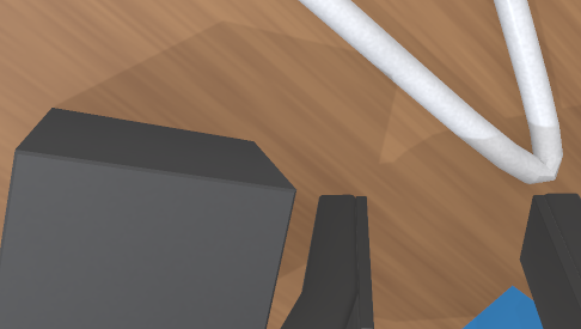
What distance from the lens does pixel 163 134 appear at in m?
0.100

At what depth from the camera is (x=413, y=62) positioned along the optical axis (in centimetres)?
11.0

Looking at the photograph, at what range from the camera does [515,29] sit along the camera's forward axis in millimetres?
114

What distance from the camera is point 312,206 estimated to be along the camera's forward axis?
0.388ft

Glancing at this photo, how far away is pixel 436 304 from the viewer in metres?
0.130

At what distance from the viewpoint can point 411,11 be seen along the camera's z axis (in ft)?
0.373

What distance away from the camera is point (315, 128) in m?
0.115

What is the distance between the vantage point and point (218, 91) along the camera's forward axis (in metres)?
0.109
